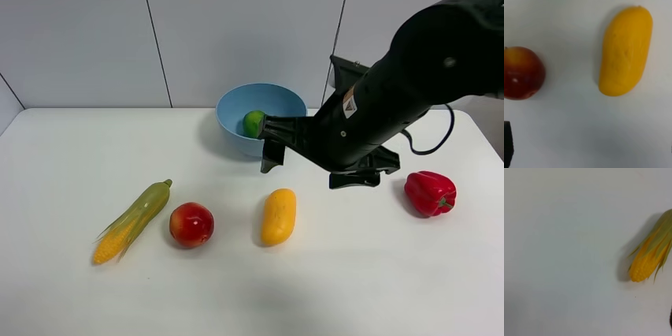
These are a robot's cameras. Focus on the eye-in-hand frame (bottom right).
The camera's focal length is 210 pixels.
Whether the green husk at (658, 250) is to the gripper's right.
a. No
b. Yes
b. Yes
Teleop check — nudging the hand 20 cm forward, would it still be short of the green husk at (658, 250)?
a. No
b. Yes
b. Yes
